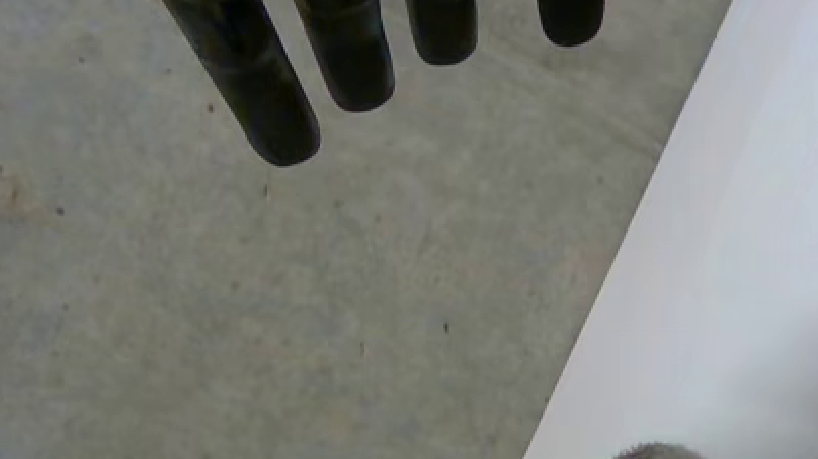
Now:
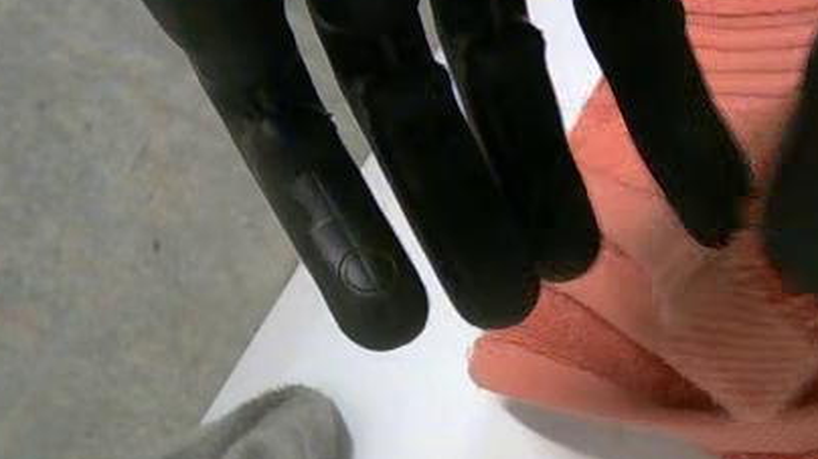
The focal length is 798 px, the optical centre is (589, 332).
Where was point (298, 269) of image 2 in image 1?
[582, 332]
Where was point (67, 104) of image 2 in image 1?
[359, 199]
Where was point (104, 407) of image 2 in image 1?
out of view
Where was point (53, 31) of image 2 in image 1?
[342, 133]
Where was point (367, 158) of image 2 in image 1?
[638, 208]
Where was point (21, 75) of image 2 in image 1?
[319, 179]
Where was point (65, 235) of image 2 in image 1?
[366, 327]
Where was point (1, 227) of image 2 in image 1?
[312, 326]
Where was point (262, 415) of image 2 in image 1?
out of view
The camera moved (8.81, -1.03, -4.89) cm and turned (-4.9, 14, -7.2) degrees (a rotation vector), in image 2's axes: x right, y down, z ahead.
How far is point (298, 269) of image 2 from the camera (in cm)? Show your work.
In image 1: (582, 332)
Lens distortion: small
Without the rotation = (582, 332) rotated by (4.9, -14, 7.2) degrees = (387, 249)
Shift in x = 387 − 298 = 89 px
Pixels from centre = 387 − 589 = -202 px
Depth = (focal length × move right − pixels from centre × move ahead) ÷ shift = (798 × 8.81 − (-202) × (-4.89)) ÷ 89 = (7030.38 − 987.78) ÷ 89 = 6042.6 ÷ 89 = 67.9 cm
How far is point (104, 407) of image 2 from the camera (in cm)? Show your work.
In image 1: out of view, so can't triangulate
Depth ≈ 62.6 cm
